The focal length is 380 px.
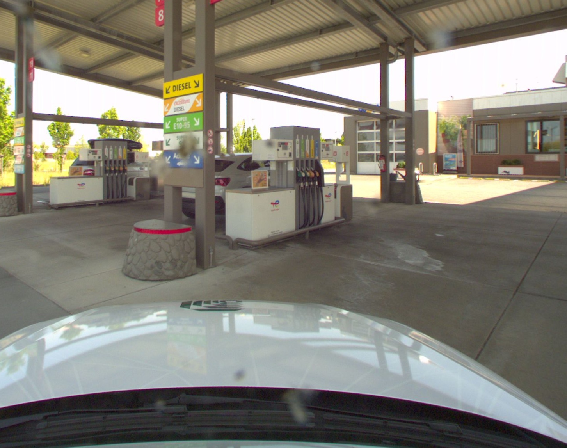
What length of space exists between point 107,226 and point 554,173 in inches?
888

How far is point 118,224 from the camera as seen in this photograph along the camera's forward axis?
317 inches

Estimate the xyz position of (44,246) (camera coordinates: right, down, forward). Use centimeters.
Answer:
(-410, 44, 598)

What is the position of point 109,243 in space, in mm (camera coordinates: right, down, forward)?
(-3074, 378, 6331)

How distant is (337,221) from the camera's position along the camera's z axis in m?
7.94

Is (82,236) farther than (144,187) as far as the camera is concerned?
No

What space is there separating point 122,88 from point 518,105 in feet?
68.8

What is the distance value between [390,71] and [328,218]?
603 centimetres

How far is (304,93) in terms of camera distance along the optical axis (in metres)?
6.76

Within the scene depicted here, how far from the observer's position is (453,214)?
32.7ft

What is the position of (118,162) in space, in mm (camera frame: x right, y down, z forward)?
(-5318, -1847, 11257)

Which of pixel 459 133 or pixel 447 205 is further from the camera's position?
pixel 459 133

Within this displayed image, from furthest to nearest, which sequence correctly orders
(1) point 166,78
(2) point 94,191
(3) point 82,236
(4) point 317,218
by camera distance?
(2) point 94,191, (4) point 317,218, (3) point 82,236, (1) point 166,78

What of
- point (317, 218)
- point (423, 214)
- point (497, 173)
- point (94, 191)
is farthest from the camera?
point (497, 173)

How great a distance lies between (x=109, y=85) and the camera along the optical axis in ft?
53.0

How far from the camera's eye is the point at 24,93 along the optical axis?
29.4 ft

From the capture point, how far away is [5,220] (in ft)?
26.8

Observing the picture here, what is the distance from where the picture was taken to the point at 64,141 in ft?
92.2

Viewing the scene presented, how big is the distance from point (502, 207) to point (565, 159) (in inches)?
481

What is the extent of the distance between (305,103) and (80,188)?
7.05m

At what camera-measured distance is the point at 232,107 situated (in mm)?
15100

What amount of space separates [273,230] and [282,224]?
30cm

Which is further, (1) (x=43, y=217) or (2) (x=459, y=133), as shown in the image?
(2) (x=459, y=133)
